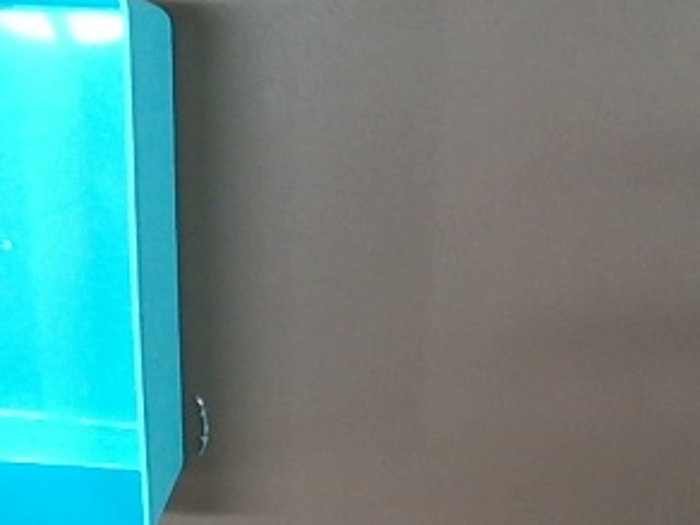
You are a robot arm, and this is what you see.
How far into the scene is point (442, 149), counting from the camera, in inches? 22.5
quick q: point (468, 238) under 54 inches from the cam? yes
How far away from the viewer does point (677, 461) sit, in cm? 59.5
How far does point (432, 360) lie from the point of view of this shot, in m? 0.599
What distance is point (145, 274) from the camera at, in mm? 554
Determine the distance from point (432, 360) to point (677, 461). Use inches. 7.0
